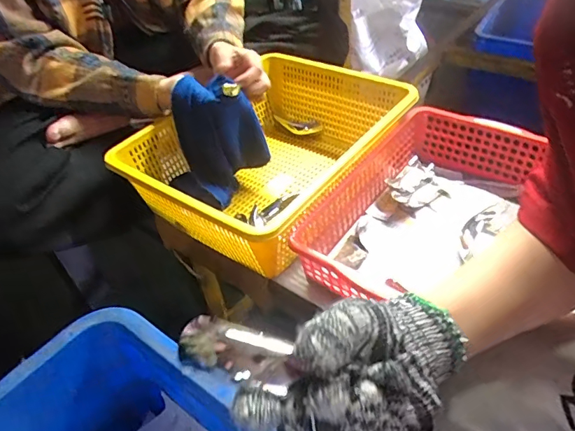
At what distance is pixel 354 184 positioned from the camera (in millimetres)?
634

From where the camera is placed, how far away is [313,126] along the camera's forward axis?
83.5cm

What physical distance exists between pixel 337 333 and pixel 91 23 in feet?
2.342

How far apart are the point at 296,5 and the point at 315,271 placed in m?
2.272

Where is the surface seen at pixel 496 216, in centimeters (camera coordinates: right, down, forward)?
(29.2, 0.1, 64.0)

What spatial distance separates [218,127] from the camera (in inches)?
24.91

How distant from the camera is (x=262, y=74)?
67.0 cm

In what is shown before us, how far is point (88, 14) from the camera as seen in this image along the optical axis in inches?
28.01

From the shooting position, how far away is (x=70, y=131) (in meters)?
0.692

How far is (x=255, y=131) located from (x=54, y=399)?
42.8 centimetres

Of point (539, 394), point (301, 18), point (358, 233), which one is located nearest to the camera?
point (539, 394)

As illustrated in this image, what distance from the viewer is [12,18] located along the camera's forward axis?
65.0 cm

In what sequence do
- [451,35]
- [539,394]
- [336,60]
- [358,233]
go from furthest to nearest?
[451,35] > [336,60] > [358,233] > [539,394]

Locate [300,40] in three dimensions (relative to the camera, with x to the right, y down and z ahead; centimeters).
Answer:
(2.3, -31.0, 81.1)

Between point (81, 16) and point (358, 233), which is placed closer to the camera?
point (358, 233)

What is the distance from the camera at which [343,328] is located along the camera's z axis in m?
0.254

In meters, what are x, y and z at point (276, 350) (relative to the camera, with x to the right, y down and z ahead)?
(-0.006, 0.074, 0.253)

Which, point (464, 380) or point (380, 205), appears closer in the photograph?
point (464, 380)

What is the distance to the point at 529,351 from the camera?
337mm

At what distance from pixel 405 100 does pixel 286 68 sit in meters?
0.248

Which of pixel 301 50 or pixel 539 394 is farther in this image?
pixel 301 50

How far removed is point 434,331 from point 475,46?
1302mm

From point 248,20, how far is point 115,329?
2.114 ft
